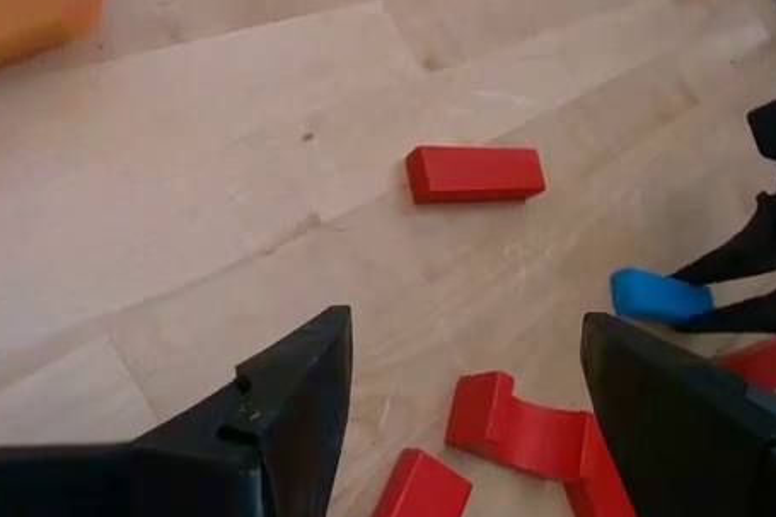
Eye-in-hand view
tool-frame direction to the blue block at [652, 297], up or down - down
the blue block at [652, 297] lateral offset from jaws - right by 124 millimetres
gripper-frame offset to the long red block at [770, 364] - right by 219 millimetres, down by 142 millimetres and forward by 216 millimetres
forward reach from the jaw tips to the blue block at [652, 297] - 194 millimetres
